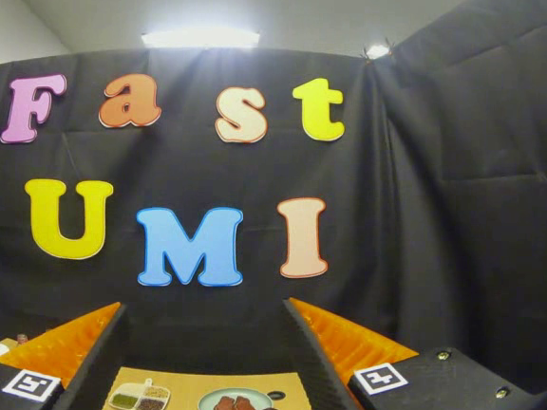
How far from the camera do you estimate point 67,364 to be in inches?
2.99

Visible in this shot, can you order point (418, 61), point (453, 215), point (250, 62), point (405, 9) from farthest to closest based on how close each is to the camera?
point (405, 9) → point (250, 62) → point (418, 61) → point (453, 215)

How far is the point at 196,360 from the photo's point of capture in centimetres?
92.8

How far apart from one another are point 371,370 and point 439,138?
96.6 cm

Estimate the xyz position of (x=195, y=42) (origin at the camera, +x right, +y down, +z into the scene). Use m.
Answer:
(-0.655, -1.726, 2.404)

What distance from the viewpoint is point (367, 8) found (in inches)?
82.58

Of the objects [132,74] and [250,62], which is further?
[250,62]

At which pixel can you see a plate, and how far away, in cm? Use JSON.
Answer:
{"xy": [261, 400], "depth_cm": 69.6}

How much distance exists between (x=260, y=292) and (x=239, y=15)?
2617 mm

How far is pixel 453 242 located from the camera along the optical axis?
791 millimetres

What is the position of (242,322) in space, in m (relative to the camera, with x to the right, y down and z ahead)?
(-0.085, 0.458, 0.977)

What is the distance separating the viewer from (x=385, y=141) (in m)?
1.108

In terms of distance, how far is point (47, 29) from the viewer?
1.875 m

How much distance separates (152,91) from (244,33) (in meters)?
2.109

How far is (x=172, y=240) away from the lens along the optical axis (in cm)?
95.2

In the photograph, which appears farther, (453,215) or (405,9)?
(405,9)

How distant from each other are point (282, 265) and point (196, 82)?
0.807 m

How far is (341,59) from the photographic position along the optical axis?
119.0cm
